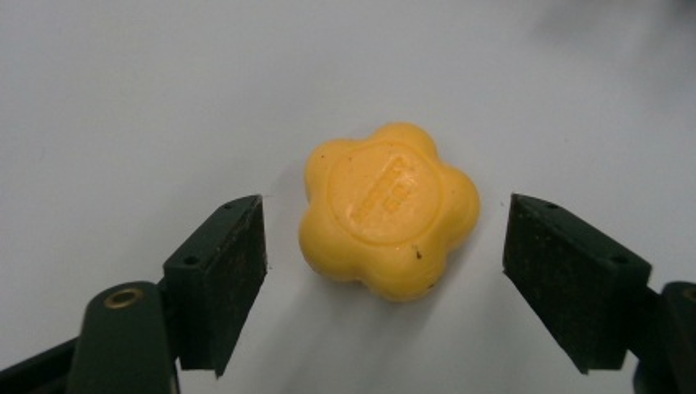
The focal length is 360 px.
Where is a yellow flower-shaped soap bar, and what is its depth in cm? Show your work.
Pixel: (393, 214)
Edge pixels: (305, 176), (465, 236)
Size in the image = √((465 − 305)² + (236 − 176)²) = 171 px
Actual size ≈ 5.9 cm
Depth = focal length × actual size ÷ size in the image = 360 × 5.9 ÷ 171 = 12.4 cm
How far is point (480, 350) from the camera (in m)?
0.129
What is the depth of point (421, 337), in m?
0.132
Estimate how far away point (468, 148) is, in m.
0.162
